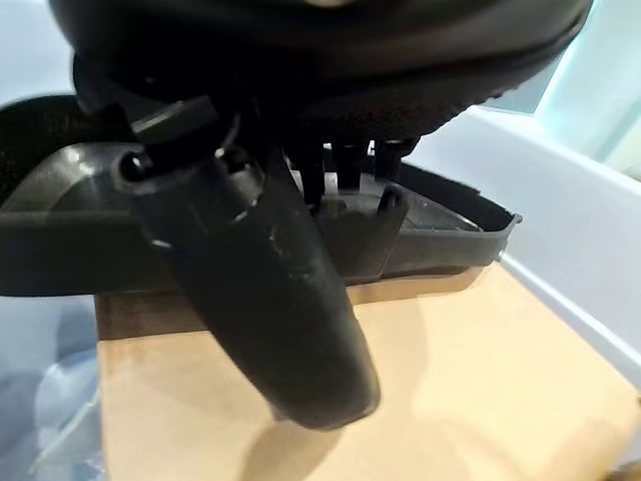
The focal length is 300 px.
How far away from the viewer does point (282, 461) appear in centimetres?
10.5

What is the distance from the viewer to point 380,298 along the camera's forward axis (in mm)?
168

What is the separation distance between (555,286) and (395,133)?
0.615 feet

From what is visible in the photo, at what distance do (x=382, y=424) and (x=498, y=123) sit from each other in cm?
22.9

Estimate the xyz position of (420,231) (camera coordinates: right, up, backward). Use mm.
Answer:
(55, 10, -165)

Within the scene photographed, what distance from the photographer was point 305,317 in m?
0.069

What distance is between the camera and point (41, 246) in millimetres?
111

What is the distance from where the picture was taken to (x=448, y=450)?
117mm

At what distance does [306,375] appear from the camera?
0.250 ft

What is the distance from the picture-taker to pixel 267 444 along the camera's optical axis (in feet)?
0.351

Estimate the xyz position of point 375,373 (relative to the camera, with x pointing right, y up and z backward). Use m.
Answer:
(0.017, -0.039, -0.094)

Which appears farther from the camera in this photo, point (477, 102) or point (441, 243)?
point (441, 243)

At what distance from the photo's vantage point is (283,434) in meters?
0.110

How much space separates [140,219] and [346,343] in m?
0.055

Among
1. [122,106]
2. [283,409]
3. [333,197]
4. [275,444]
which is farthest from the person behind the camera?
[333,197]

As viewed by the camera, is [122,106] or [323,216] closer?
[122,106]

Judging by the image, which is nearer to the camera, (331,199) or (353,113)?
(353,113)

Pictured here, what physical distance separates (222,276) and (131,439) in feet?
0.266

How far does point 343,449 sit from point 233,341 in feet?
0.235

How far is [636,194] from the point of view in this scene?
0.174 metres

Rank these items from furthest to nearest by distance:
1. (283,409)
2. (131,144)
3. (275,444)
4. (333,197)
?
1. (131,144)
2. (333,197)
3. (275,444)
4. (283,409)

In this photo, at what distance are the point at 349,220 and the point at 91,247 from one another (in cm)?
10.0

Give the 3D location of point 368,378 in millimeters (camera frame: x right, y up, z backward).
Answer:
(14, -38, -89)
